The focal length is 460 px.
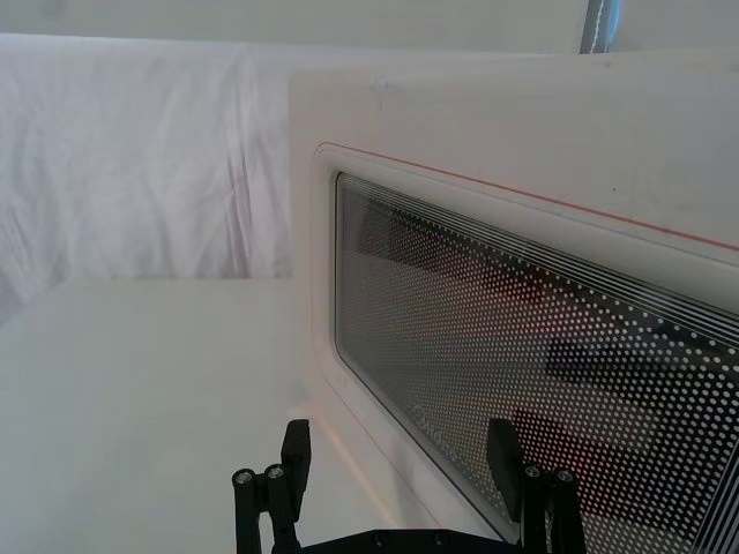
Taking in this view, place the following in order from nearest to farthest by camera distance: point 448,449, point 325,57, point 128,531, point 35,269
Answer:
point 448,449
point 128,531
point 325,57
point 35,269

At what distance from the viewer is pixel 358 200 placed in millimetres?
253

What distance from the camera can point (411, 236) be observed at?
21.7 centimetres

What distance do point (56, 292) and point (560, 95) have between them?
2.053 ft

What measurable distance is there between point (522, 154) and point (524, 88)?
0.066 ft

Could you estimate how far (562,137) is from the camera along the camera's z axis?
0.134 meters

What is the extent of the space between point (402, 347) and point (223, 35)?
785 millimetres

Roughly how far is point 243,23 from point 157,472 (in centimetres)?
77.2

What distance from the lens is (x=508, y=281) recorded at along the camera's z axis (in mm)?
176

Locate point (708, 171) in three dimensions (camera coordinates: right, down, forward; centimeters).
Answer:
(7.7, -2.4, 10.3)

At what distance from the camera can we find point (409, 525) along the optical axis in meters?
0.263

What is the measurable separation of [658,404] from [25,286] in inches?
31.49

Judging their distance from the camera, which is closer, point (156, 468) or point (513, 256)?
point (513, 256)

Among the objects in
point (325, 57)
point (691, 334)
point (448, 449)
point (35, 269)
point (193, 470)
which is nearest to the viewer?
point (691, 334)

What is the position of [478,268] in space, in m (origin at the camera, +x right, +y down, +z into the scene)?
(0.043, -0.004, 0.185)

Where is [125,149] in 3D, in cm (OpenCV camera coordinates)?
(-33.5, -17.4, 61.4)

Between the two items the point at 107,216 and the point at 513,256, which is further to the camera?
the point at 107,216

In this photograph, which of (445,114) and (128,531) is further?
(128,531)

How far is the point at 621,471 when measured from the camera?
15.7 cm

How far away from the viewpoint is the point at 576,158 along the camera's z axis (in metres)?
0.131

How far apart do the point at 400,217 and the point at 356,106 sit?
0.207 feet

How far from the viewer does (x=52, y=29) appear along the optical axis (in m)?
0.764

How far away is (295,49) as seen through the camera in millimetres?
604
